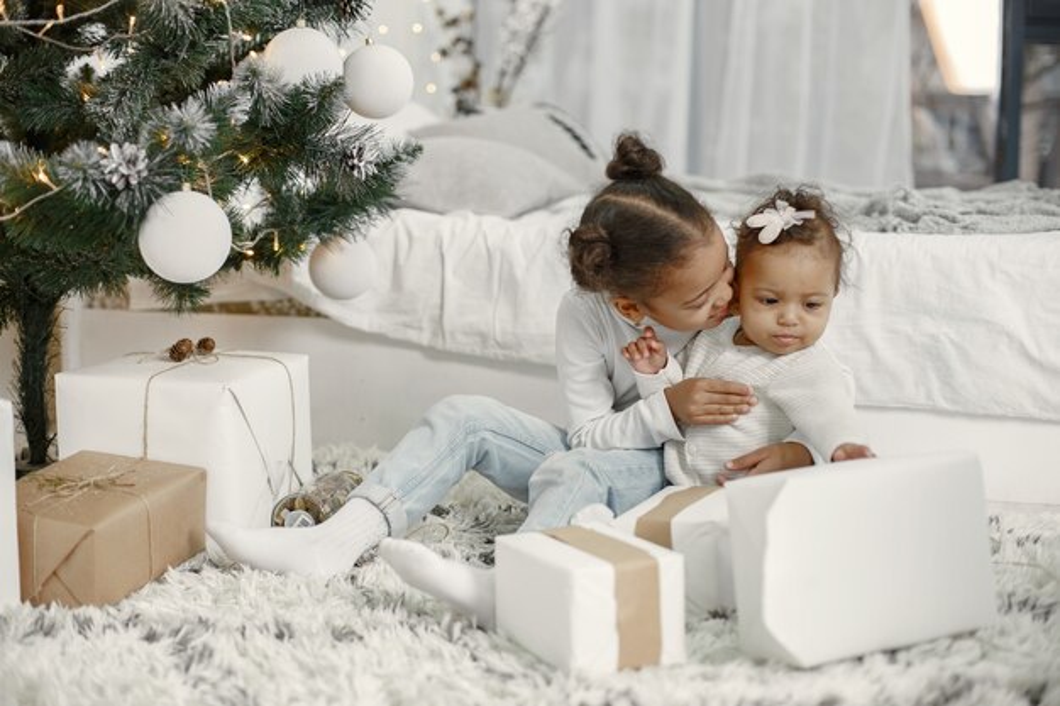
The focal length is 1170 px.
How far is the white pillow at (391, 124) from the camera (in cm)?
280.8
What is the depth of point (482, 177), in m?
2.047
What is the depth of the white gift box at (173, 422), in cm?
145.1
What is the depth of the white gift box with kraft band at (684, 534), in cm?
123.1
